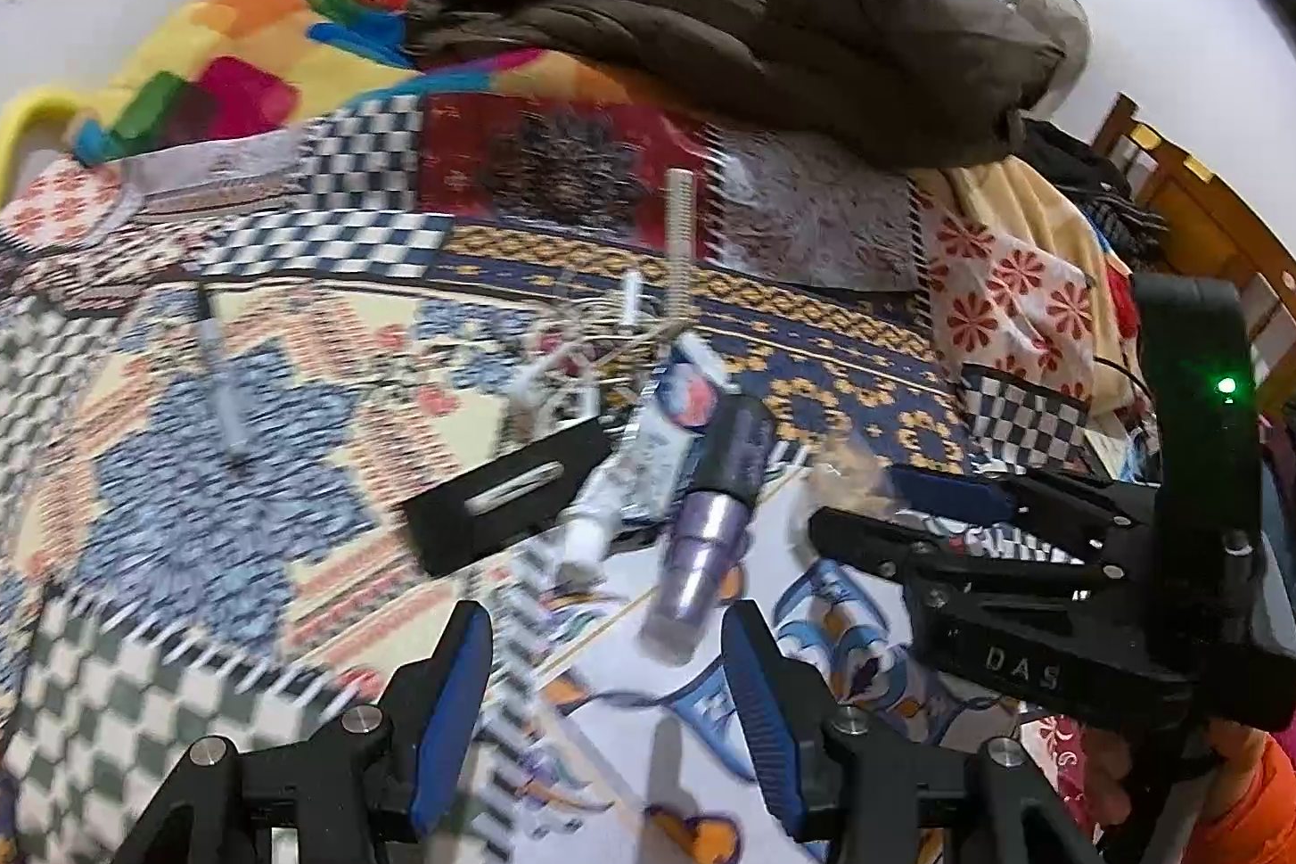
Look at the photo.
How wide is the black-and-purple tube, so I know how far to open the claw? Roughly is fine.
0.02 metres

From the camera, how far is the black-and-purple tube? Roughly is fine.
0.17 metres

